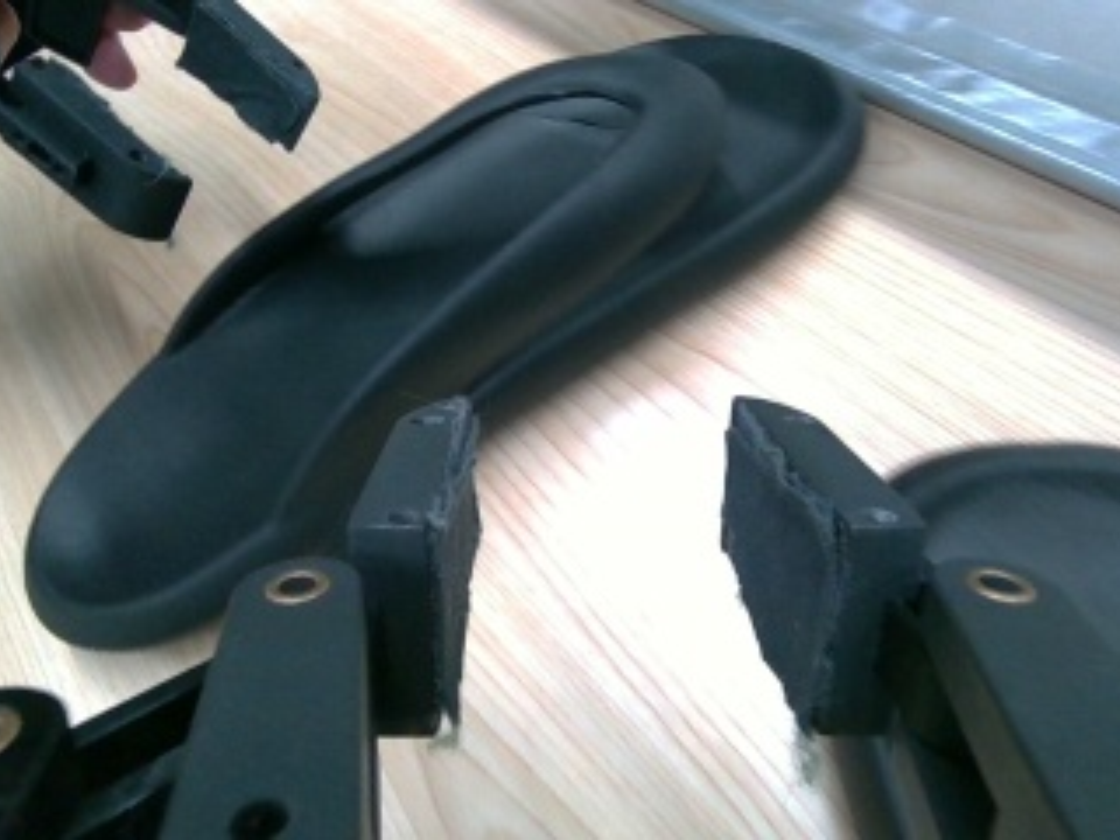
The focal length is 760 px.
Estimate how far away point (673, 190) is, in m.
0.195
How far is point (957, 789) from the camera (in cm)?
6.4
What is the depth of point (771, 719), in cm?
17.0
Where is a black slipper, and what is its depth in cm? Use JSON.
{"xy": [586, 194], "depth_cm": 18.4}
